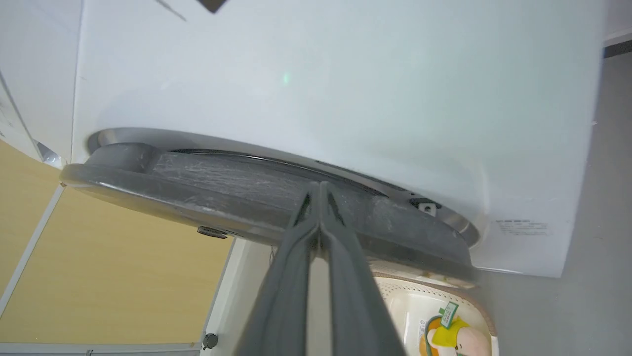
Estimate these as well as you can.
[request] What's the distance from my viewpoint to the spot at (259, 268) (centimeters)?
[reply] The spot at (259, 268) sits about 110.9 cm away.
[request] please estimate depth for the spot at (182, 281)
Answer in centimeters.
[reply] Estimated at 108.3 cm.
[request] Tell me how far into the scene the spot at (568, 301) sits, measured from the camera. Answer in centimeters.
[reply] Its depth is about 43.6 cm.
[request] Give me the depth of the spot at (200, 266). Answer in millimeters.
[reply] 1125 mm.
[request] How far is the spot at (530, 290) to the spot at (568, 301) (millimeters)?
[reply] Estimated: 60 mm.
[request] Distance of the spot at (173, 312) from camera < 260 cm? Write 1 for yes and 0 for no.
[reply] 1
